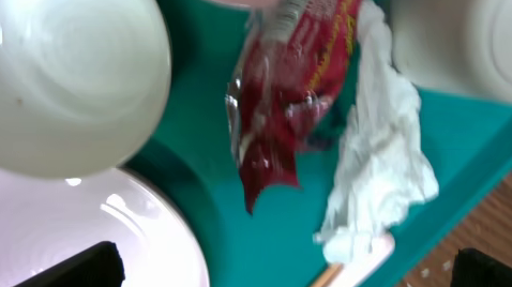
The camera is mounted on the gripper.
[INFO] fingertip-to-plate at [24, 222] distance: 21.4 centimetres
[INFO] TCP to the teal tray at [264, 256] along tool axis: 11.1 centimetres
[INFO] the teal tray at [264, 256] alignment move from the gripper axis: left 1.6 centimetres / down 10.7 centimetres
